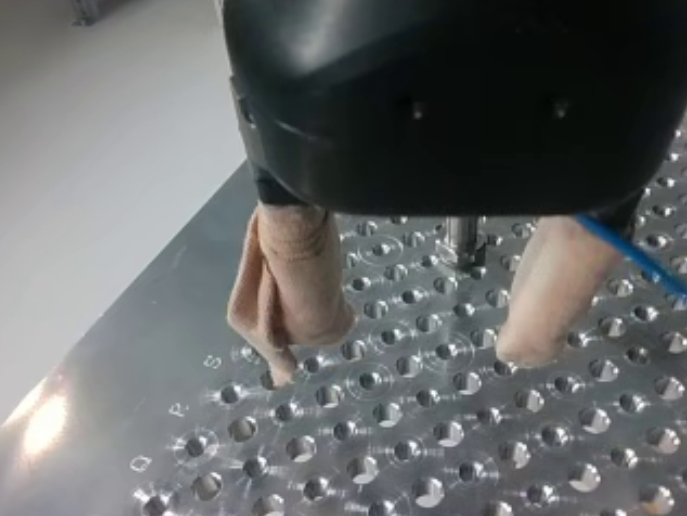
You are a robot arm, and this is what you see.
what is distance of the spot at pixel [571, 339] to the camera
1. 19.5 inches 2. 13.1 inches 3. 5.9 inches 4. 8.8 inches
4
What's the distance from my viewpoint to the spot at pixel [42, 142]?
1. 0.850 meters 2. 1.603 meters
2
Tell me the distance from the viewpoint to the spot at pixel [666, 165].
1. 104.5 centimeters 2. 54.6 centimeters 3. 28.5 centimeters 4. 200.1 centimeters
3
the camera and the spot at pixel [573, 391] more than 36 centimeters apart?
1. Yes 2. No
2
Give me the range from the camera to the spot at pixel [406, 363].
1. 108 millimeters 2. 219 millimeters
2
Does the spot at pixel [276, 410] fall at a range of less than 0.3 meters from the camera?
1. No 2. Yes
2
